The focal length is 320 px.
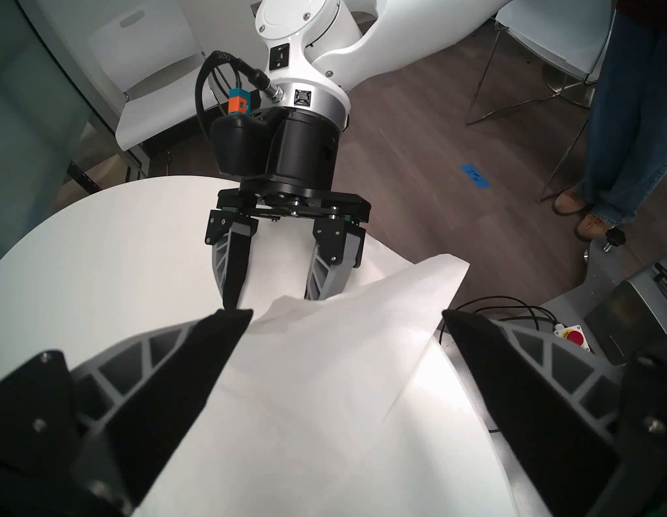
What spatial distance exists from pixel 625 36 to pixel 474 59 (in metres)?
1.327

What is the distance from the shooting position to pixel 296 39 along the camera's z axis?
226 millimetres

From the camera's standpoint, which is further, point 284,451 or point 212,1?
point 212,1

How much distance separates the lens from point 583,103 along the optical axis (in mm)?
1275

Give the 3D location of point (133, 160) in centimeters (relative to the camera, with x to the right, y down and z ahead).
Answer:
(-112.9, -53.3, 167.0)

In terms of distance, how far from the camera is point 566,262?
95.4 cm

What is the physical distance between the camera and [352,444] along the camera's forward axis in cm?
22.1

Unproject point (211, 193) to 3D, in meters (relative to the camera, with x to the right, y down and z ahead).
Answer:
(-0.155, -0.081, 0.395)

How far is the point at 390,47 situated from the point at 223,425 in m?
0.341

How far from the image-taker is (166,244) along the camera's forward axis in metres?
0.368

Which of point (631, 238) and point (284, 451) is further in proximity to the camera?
point (631, 238)

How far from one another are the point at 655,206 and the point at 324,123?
54.88 inches

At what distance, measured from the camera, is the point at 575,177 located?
1.099 metres

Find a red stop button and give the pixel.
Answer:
[576,336]

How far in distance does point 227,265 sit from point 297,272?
6.3cm

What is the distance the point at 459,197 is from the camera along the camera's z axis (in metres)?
1.179

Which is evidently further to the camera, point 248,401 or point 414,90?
point 414,90

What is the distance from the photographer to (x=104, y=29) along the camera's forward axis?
3.778 ft
